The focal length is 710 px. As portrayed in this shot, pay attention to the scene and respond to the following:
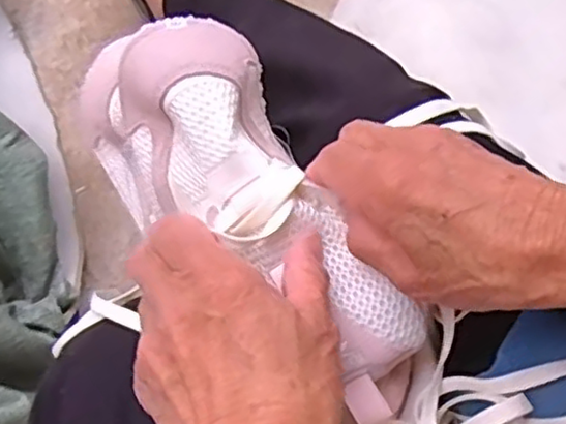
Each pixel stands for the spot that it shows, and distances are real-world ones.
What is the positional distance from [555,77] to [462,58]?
10.6 centimetres

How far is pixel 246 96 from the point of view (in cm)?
35.2

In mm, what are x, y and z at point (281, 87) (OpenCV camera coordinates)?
(-1, -80, 457)

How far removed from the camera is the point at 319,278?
305 millimetres

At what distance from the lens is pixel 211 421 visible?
10.11 inches

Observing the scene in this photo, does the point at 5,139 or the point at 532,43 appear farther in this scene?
the point at 532,43

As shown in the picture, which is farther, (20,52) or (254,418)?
(20,52)

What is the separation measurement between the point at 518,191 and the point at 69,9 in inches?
25.52

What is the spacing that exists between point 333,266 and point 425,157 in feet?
0.255

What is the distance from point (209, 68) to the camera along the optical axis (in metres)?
0.325

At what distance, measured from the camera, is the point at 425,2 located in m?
0.770

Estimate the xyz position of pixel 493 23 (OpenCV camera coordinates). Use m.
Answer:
(0.225, -0.202, 0.768)

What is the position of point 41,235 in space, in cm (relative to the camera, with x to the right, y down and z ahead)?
(-21.6, 2.1, 63.1)

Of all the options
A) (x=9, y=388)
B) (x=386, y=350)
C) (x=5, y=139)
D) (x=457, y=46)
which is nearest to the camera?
(x=386, y=350)

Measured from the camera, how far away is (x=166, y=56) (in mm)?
323

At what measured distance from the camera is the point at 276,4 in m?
0.570

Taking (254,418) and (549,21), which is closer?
(254,418)

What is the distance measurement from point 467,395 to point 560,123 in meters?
0.484

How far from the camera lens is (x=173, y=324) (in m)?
0.274

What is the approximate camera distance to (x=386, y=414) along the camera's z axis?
12.64 inches

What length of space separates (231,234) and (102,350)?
94 millimetres

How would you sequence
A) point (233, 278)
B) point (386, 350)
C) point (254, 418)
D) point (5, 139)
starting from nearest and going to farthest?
point (254, 418), point (233, 278), point (386, 350), point (5, 139)

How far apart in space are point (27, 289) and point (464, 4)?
21.08 inches
